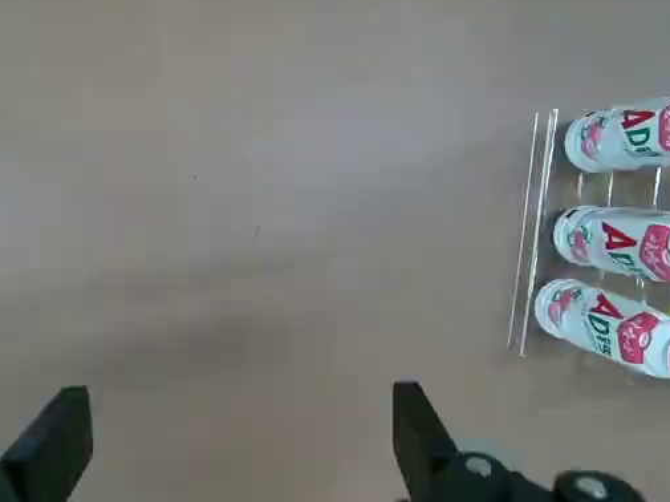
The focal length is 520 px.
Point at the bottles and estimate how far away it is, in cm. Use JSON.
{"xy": [632, 243], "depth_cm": 49.1}
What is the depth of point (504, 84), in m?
0.609
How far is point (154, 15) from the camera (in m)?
0.617
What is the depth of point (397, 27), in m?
0.611
